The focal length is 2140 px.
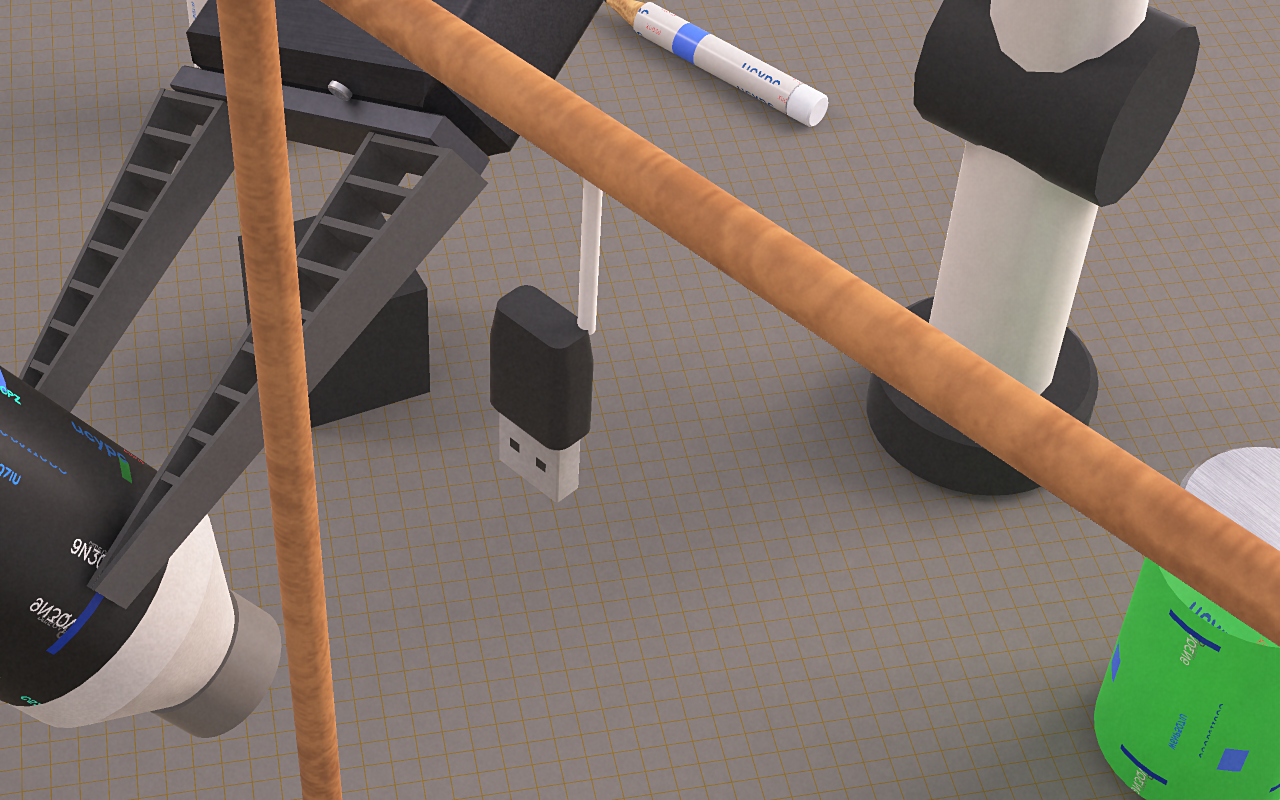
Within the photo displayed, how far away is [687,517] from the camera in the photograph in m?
0.85

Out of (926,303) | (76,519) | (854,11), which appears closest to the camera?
(76,519)

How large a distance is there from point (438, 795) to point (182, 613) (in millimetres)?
353

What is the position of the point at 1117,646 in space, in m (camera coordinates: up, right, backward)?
(-0.087, 0.168, -0.754)

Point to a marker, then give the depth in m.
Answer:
(724,60), 1.037 m

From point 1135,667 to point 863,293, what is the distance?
0.52 metres

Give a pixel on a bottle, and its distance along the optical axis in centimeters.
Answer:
[84,635], 40.0 centimeters

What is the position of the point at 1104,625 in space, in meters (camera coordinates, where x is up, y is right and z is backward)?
(-0.087, 0.178, -0.821)

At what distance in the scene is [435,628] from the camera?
2.635 ft

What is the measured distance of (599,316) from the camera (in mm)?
927

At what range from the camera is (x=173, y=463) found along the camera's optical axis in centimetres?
40.2

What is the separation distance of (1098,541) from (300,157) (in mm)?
405

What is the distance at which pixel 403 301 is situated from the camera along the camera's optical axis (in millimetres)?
847

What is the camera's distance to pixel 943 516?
85.6 centimetres

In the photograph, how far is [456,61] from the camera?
270 mm

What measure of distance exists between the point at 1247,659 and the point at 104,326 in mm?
404

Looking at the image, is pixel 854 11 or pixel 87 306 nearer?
pixel 87 306

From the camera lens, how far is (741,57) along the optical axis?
3.396 feet

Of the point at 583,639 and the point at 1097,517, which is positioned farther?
the point at 583,639
